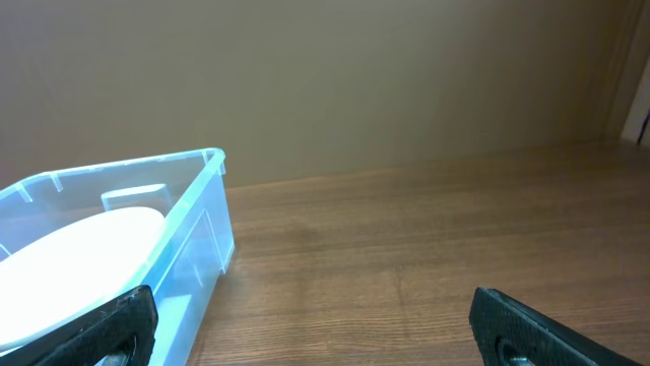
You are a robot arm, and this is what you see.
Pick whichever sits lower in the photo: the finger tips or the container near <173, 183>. The finger tips are lower in the photo.
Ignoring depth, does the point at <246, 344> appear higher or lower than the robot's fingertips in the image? The point at <246, 344> is lower in the image.
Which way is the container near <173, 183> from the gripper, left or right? I'd say left.
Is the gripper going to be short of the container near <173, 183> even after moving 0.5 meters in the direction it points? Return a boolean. false
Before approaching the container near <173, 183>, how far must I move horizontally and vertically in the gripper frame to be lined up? Move 0.200 meters left and 0.112 meters down.
